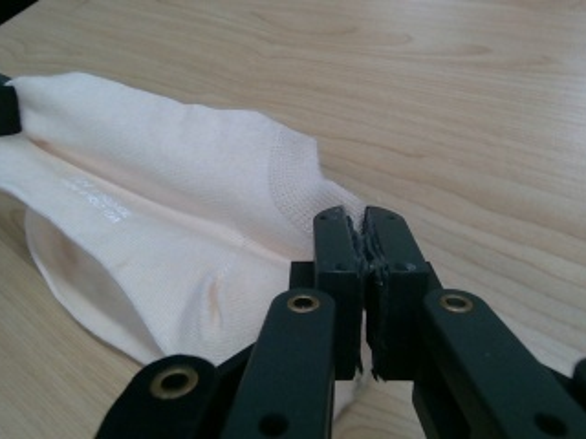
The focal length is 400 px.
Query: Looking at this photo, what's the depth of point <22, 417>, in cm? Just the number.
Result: 17.2
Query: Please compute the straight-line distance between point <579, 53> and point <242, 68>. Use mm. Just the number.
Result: 210
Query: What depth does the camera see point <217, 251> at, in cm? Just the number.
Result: 14.7
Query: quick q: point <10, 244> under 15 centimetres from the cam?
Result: nope
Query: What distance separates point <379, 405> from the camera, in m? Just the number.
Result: 0.138
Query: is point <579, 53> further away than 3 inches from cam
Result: yep
